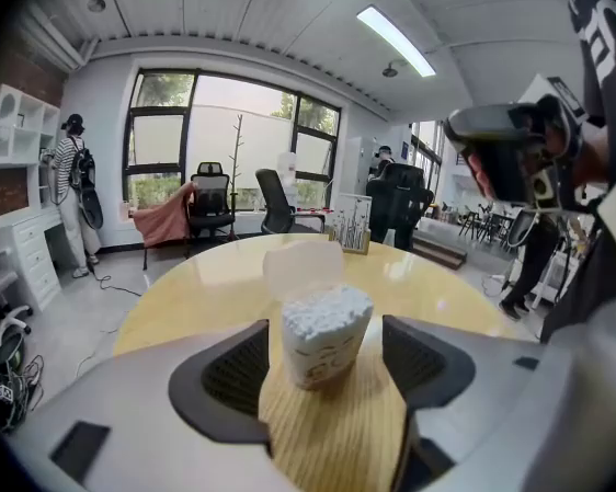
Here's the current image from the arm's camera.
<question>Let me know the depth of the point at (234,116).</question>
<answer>Approx. 209.1 cm.</answer>
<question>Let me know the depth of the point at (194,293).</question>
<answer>Approx. 22.5 cm.</answer>
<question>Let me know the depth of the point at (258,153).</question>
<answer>Approx. 249.0 cm.</answer>
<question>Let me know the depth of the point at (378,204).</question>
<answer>Approx. 121.3 cm.</answer>
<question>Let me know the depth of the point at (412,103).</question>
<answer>Approx. 225.7 cm.</answer>
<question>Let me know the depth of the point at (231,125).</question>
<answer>Approx. 213.3 cm.</answer>
